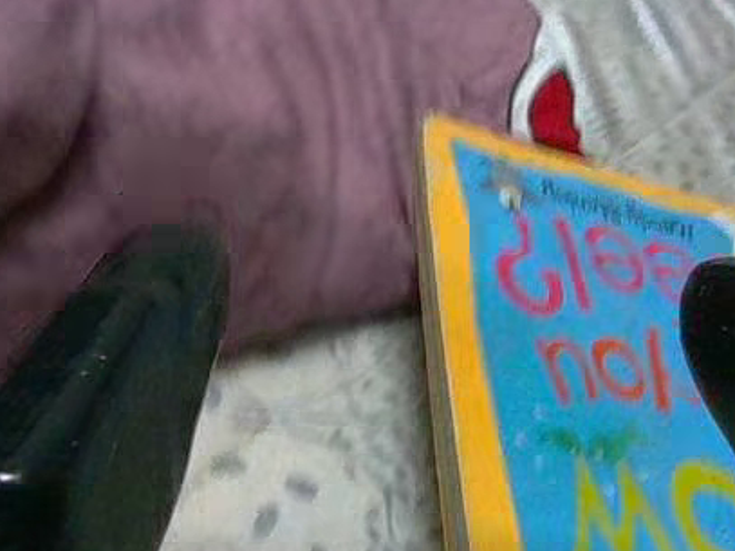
Q: closer one? the point at column 165, row 60 / the point at column 488, row 159
A: The point at column 165, row 60
Q: closer one? the point at column 640, row 111 / the point at column 197, row 546
A: The point at column 197, row 546
Q: closer one? the point at column 65, row 342 / the point at column 356, row 268
A: The point at column 65, row 342
Q: Find the distance between the point at column 298, row 466 and the camera. Round it. Say it as you would aloud.
A: Nineteen centimetres
